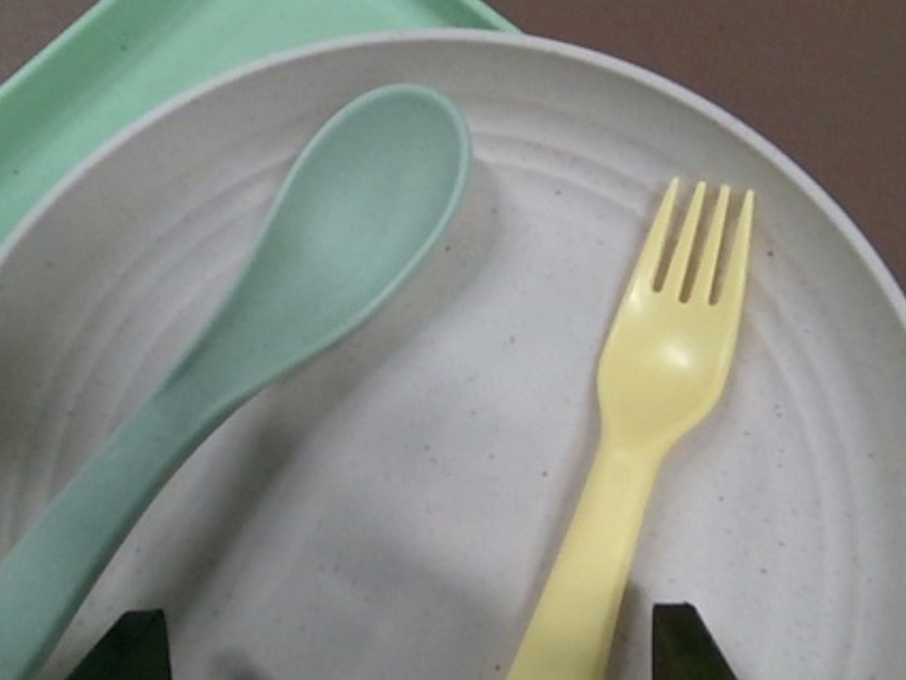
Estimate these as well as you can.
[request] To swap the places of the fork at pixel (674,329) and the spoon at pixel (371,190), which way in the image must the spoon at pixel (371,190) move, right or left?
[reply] right
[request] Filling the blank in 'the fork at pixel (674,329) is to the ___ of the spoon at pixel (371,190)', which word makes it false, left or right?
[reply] left
